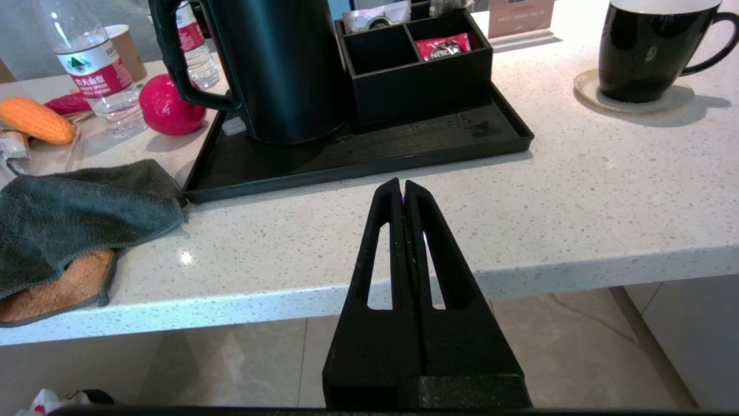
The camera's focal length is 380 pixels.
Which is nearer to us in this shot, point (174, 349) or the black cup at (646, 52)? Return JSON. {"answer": "black cup at (646, 52)"}
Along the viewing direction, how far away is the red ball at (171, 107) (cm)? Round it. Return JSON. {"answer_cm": 46}
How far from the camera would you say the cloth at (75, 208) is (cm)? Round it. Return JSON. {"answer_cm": 35}
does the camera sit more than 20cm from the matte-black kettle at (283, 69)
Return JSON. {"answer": true}
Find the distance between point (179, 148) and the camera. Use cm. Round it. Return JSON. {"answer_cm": 48}
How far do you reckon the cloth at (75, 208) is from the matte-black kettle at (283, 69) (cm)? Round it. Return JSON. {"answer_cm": 24}
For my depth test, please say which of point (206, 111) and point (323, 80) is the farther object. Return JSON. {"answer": "point (206, 111)"}
